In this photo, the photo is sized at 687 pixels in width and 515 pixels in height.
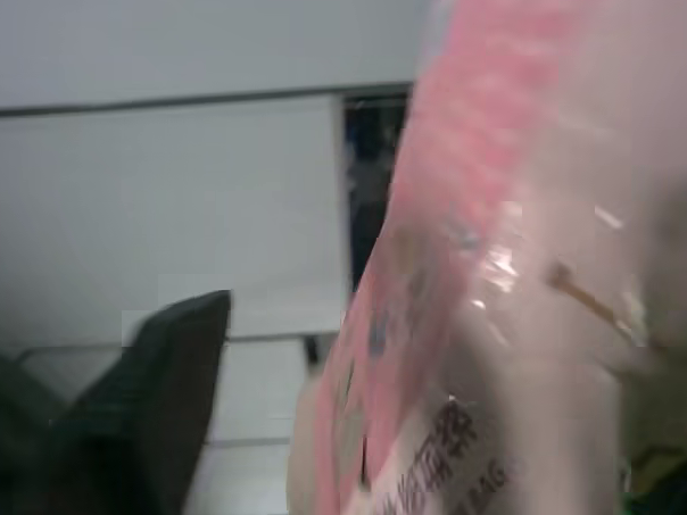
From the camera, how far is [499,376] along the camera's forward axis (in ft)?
0.22

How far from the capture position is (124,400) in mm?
62

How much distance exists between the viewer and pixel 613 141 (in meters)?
0.07

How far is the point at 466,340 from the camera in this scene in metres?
0.07

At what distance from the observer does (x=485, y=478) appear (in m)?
0.07

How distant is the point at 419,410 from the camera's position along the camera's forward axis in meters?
0.08

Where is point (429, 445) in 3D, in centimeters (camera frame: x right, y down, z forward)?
(1.5, 3.3, 7.9)

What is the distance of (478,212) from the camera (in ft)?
0.26

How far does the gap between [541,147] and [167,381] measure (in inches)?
2.76

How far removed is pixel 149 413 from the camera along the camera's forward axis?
0.211 ft

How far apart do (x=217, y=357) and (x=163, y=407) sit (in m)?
0.03

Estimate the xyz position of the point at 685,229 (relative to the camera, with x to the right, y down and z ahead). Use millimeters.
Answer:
(46, -4, 61)

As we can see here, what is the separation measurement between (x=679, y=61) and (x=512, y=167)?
0.085 feet

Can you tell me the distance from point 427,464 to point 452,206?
47 millimetres

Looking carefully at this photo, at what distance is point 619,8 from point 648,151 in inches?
0.90

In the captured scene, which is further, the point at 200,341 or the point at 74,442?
the point at 200,341

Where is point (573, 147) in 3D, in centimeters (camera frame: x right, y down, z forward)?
(3.6, -1.7, 7.0)

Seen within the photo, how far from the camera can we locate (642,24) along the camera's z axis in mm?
65

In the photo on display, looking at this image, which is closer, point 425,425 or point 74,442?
point 74,442

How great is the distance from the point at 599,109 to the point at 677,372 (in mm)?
40
